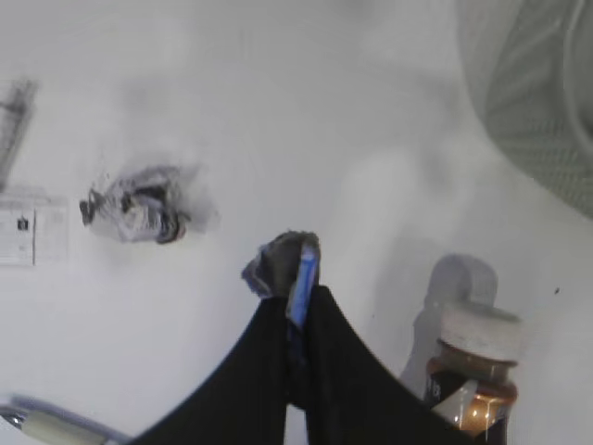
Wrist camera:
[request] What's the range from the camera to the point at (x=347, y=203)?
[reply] about 22.2 centimeters
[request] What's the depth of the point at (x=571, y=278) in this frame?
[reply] about 22.3 centimeters
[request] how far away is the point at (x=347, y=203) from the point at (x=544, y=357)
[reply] about 12.3 centimeters
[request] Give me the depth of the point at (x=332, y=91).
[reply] about 21.9 centimeters
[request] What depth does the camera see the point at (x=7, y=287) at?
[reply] about 22.6 centimeters
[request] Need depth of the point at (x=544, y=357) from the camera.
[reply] about 22.6 centimeters
